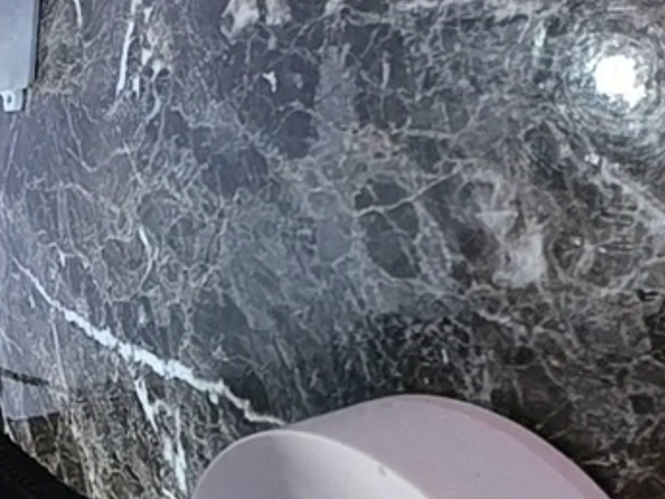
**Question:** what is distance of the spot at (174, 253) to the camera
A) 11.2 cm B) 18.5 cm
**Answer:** B

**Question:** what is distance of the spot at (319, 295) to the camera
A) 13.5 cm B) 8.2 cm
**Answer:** A

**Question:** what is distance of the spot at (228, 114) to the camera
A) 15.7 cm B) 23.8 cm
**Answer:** A

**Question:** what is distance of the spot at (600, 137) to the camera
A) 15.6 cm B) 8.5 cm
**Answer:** B

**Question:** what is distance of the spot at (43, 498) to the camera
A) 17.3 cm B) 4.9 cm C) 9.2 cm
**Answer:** C

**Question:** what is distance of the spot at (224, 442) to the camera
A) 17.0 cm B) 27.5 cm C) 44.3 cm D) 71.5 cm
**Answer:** A

